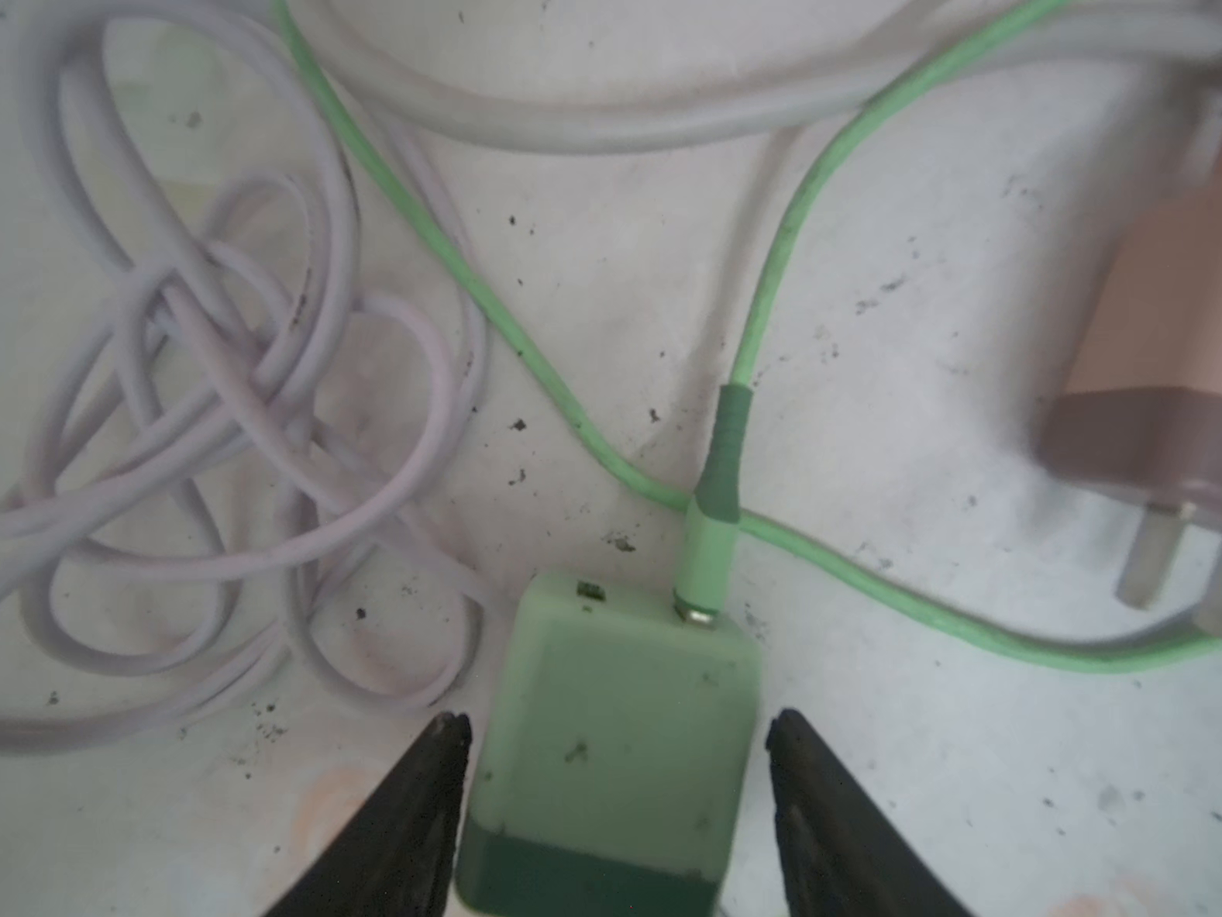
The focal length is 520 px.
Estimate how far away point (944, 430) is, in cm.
9.8
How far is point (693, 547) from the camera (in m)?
0.087
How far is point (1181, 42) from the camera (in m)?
0.090
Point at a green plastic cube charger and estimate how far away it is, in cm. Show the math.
Position in the image: (599, 828)
Opposite edges: (486, 736), (741, 787)
Size in pixels = √((741 − 486)² + (787 − 736)²) = 260 px
Actual size ≈ 3.8 cm
Distance = focal length × actual size ÷ size in pixels = 520 × 3.8 ÷ 260 = 7.6 cm
